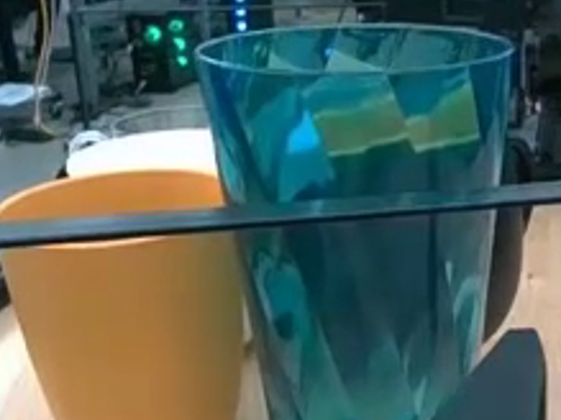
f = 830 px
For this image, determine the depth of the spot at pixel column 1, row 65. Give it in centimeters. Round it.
That's 527 cm.
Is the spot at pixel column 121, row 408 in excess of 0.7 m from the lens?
no
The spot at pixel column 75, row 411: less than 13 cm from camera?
no
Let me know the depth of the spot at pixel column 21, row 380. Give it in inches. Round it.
19 in, roughly.
